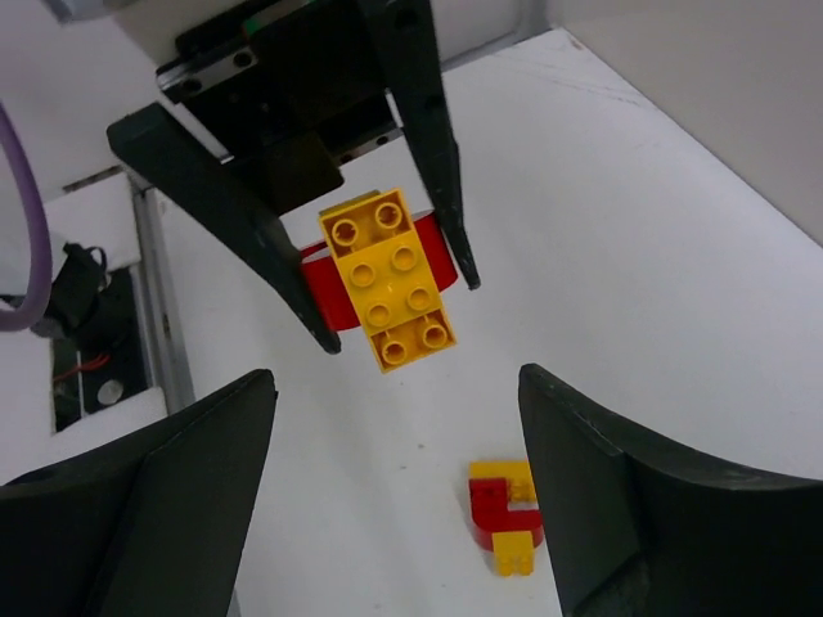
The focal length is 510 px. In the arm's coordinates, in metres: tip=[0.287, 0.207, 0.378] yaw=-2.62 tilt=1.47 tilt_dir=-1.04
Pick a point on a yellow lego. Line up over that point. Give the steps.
Yellow lego: at (369, 232)
Going straight down, the gripper lands at: (452, 559)
Error right in the image ≈ -0.011 m
Error up in the image ≈ 0.062 m
Image right, in the arm's axes = (cos(yaw), sin(yaw)) = (cos(-2.62), sin(-2.62)) = (-0.867, -0.498)
Image up, in the arm's axes = (-sin(yaw), cos(yaw)) = (0.498, -0.867)
Move = error right × image right + error up × image up = -0.011 × (-0.867, -0.498) + 0.062 × (0.498, -0.867) = (0.040, -0.048) m
Goal = tip + move = (0.287, 0.207) + (0.040, -0.048) = (0.327, 0.159) m
Length of the move = √(0.040² + (-0.048)²) = 0.062 m
Lined up already (within 0.02 m)? 0.062 ≥ 0.02, so no
